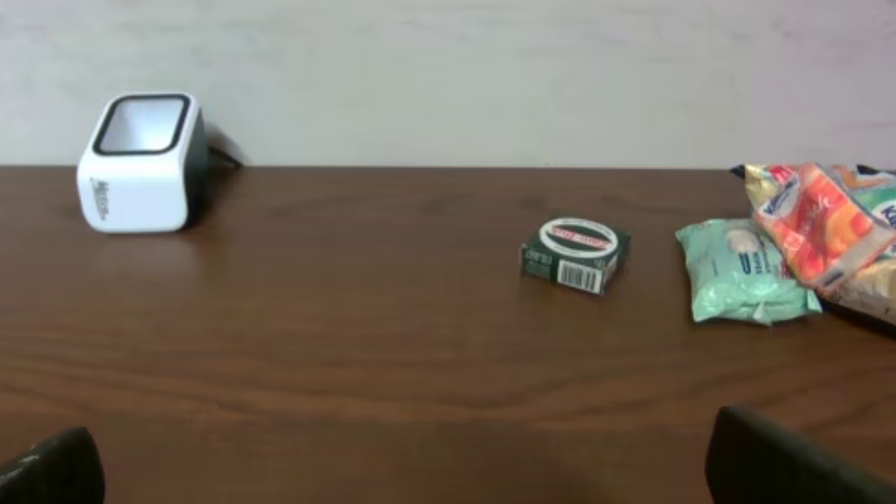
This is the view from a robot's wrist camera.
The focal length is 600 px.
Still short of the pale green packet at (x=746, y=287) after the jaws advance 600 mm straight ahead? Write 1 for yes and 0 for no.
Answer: 0
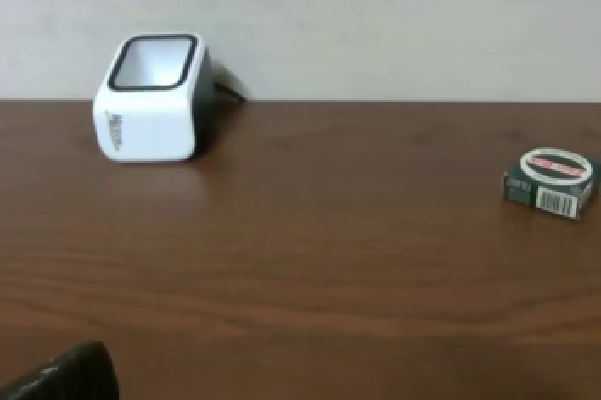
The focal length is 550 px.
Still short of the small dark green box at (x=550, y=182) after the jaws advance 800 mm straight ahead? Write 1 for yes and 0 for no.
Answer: 0
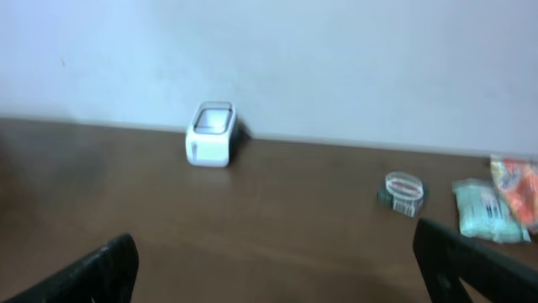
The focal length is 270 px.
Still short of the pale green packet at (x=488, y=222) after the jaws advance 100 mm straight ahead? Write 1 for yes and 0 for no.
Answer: 1
